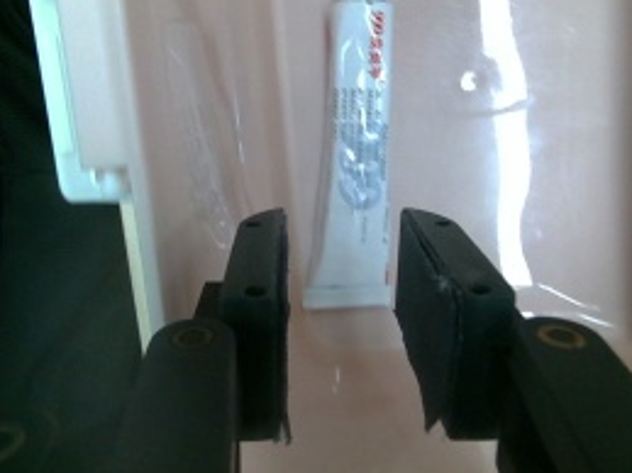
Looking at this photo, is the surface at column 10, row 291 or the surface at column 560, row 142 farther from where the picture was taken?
The surface at column 10, row 291.
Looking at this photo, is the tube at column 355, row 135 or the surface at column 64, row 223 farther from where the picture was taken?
The surface at column 64, row 223.
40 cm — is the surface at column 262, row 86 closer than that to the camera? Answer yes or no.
Yes.
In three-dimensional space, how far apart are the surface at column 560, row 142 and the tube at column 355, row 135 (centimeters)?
Around 7.7 cm.
